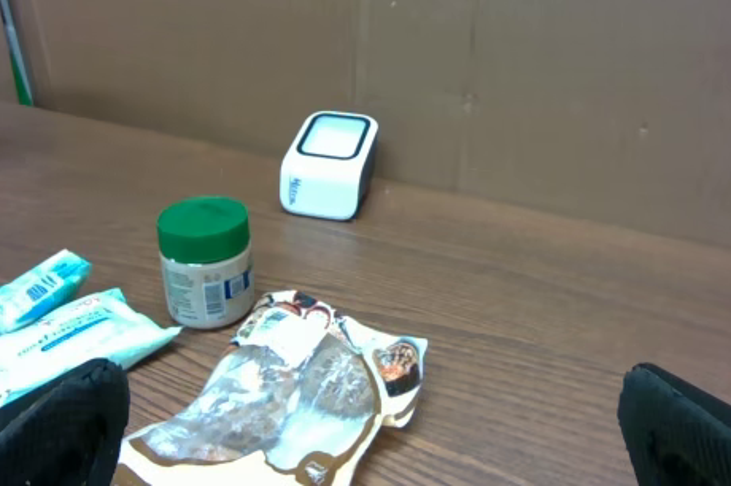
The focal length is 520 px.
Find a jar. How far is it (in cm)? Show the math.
Position in the image: (202, 224)
Opposite edges: (200, 197), (212, 328)
Apparent size = √((212 − 200)² + (328 − 197)²) = 132 px
Physical size ≈ 10.1 cm
Depth = focal length × physical size / apparent size = 520 × 10.1 / 132 = 39.8 cm
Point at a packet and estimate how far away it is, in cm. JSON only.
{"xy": [89, 329], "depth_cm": 34.4}
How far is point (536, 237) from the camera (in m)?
0.55
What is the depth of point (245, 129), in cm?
76.5
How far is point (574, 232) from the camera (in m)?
0.57
